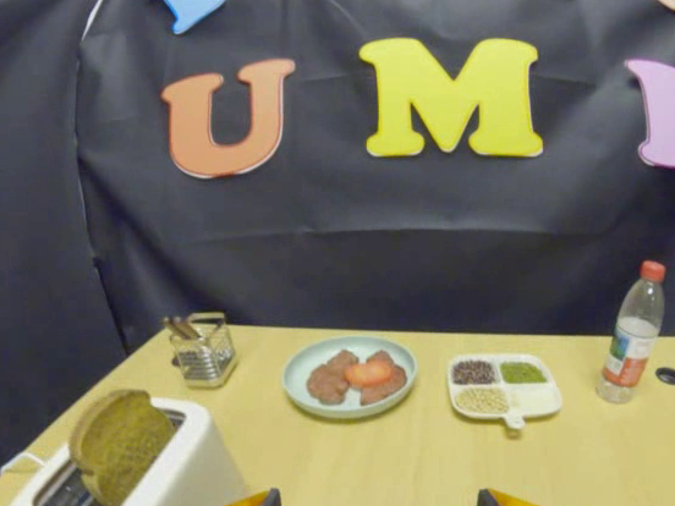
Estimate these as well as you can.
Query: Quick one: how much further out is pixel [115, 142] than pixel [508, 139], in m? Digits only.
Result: 0.112
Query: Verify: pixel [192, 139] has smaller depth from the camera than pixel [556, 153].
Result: no
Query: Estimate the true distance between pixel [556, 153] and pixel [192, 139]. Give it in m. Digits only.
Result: 0.770
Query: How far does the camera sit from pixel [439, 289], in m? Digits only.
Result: 0.794
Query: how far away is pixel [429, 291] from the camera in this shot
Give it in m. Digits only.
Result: 0.800
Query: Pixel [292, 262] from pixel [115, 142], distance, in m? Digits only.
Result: 0.577
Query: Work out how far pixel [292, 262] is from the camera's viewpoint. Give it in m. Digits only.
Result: 0.847
